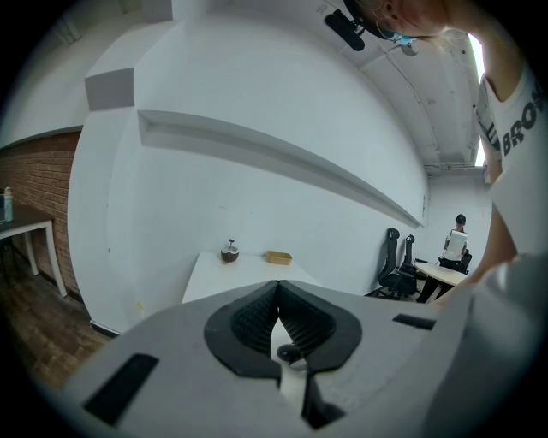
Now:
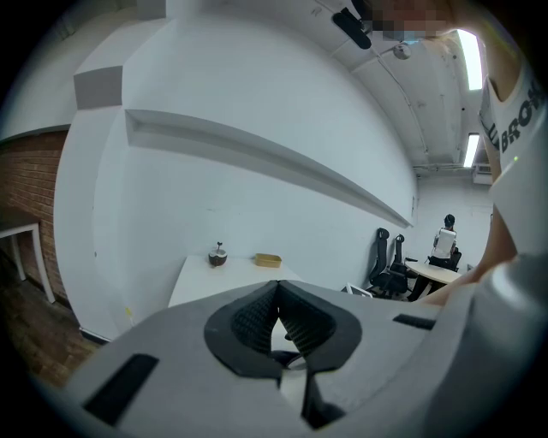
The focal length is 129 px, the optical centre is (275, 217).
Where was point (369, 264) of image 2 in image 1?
[378, 265]
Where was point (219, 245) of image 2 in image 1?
[231, 242]
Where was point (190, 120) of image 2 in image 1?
[202, 120]
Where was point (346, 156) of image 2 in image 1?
[357, 154]
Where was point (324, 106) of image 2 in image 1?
[334, 104]
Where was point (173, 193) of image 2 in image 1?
[186, 192]
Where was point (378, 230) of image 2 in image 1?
[389, 230]
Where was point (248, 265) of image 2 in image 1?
[259, 262]
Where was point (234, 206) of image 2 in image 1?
[246, 204]
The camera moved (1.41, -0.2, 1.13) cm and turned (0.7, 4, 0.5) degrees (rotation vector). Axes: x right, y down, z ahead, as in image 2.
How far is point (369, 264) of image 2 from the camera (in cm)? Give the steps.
In image 1: (378, 265)
Lens distortion: too large to triangulate
Estimated depth ≈ 171.1 cm
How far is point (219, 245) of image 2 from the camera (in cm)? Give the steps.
In image 1: (231, 242)
Lens distortion: small
Corrected for the turn = (231, 242) rotated by (-0.7, -4, -0.5) degrees = (221, 245)
Shift in x = 221 - 219 = 2 px, too small to triangulate
Estimated depth ≈ 72.1 cm
